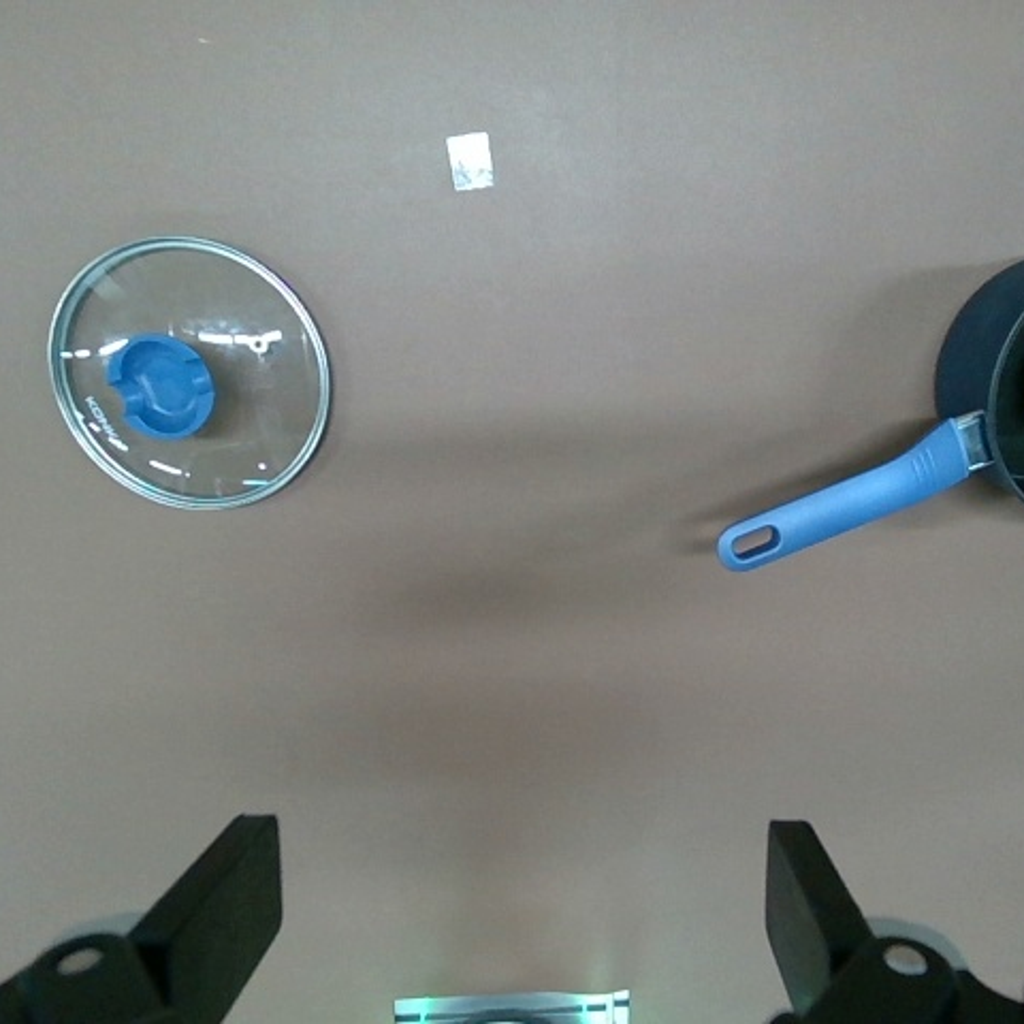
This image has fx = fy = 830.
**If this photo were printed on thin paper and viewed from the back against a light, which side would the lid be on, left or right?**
Right

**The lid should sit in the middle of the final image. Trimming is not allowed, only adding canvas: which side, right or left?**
Left

